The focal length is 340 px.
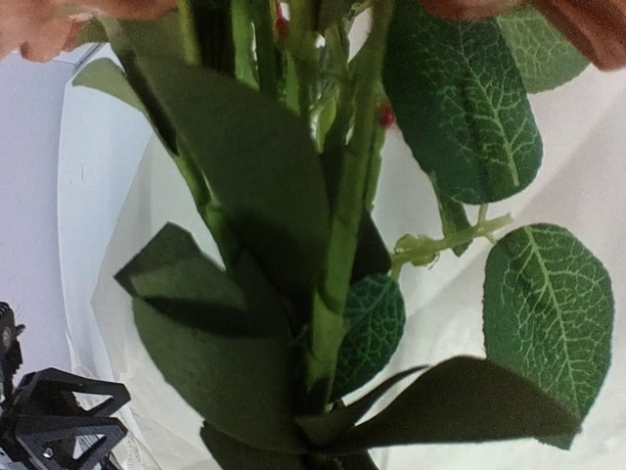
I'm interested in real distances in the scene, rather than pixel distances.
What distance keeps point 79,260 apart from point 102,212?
0.131 m

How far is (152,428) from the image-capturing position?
0.358 m

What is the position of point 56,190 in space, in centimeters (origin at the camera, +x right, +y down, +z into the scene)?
(-47.5, -8.6, 51.7)

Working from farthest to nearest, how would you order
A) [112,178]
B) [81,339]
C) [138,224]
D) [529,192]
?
[81,339] > [112,178] > [138,224] > [529,192]

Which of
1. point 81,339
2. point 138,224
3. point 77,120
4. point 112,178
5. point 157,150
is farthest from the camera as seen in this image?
point 81,339

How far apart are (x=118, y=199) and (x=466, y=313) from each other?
355 mm

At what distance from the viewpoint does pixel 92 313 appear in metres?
0.423

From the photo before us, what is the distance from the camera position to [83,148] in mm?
410

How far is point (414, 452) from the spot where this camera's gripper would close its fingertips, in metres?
0.130

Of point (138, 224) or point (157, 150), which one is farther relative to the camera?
point (138, 224)

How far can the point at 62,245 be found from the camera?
497mm

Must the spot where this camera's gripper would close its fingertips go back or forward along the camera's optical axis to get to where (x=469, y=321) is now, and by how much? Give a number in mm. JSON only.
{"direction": "forward", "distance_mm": 58}

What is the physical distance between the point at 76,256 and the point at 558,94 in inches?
23.13

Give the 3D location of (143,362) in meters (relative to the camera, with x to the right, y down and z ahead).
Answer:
(-0.188, 0.147, 0.340)

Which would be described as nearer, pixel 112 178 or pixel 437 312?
pixel 437 312

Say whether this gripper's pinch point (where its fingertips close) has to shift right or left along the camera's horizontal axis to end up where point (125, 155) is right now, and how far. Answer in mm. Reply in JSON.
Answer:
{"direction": "left", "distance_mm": 200}

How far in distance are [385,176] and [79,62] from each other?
627mm

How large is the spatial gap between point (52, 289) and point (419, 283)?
2.138 ft

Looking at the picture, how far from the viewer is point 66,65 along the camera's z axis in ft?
1.605

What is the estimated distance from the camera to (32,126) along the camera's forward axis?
0.462 metres

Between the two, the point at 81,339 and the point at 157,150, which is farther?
the point at 81,339

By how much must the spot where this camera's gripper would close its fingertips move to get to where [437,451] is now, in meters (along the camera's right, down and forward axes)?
(0.077, 0.078, 0.069)

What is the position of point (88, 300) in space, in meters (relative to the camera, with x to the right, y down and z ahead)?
(-0.326, 0.097, 0.428)

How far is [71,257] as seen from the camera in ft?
1.520

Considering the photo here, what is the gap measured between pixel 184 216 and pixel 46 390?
0.196 meters

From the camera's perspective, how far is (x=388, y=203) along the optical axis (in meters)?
0.172

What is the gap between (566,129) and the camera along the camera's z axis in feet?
0.391
